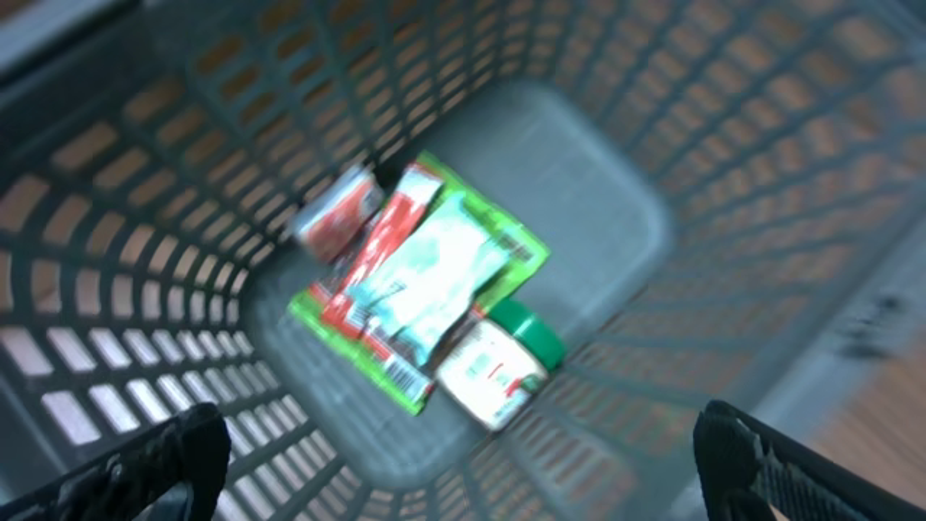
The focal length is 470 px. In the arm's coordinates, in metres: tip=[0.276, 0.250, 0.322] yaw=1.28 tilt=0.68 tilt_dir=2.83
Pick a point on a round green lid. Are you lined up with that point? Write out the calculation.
Round green lid: at (515, 319)
Going straight down, the gripper lands at: (454, 386)
Gap right in the picture ≈ 0.045 m
Gap up in the picture ≈ 0.049 m
Picture right, in the arm's axes = (cos(yaw), sin(yaw)) = (cos(1.28), sin(1.28)) = (0.287, 0.958)
Picture up, in the arm's axes = (-sin(yaw), cos(yaw)) = (-0.958, 0.287)
Move = gap right × picture right + gap up × picture up = 0.045 × (0.287, 0.958) + 0.049 × (-0.958, 0.287) = (-0.034, 0.057) m
New position = tip + move = (0.276, 0.250) + (-0.034, 0.057) = (0.242, 0.307) m
Length of the move = √((-0.034)² + 0.057²) = 0.066 m
Lined up (within 0.02 m)? 0.066 ≥ 0.02, so no
